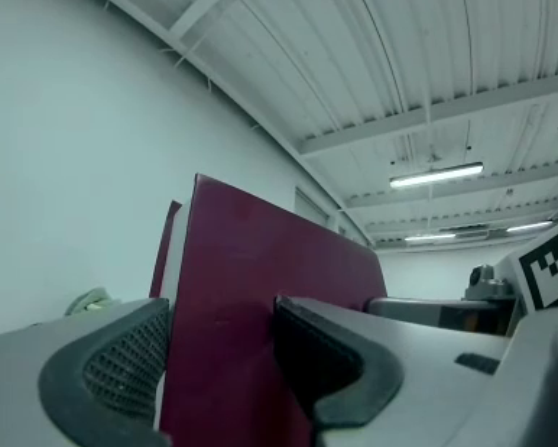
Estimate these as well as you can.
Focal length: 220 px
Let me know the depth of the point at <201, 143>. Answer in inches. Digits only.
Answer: 63.3
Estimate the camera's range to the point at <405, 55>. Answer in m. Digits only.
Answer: 1.455
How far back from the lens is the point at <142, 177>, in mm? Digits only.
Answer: 1177
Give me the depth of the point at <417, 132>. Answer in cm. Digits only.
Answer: 231.6
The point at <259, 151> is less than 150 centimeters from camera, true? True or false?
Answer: false
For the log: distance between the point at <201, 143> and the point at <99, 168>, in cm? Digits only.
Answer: 85.5
